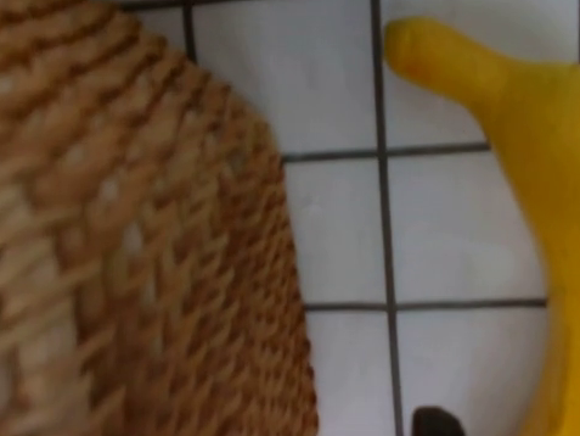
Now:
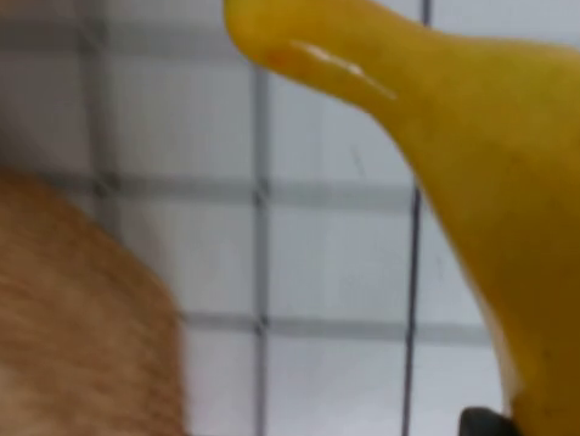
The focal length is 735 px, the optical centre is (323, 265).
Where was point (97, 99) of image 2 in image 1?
out of view
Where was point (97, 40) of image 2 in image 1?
out of view
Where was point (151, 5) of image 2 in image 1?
out of view
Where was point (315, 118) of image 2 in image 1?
out of view
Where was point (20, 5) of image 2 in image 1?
out of view
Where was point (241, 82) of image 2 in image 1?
out of view
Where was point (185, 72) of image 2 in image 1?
out of view
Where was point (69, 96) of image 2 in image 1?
out of view
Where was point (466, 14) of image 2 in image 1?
out of view
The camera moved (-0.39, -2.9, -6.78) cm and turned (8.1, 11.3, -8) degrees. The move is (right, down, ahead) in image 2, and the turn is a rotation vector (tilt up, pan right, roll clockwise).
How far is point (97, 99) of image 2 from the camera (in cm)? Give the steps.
Match in image 1: out of view, so can't triangulate
Estimated depth ~ 26.1 cm
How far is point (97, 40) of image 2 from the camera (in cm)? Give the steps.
Match in image 1: out of view, so can't triangulate
Estimated depth ~ 25.8 cm
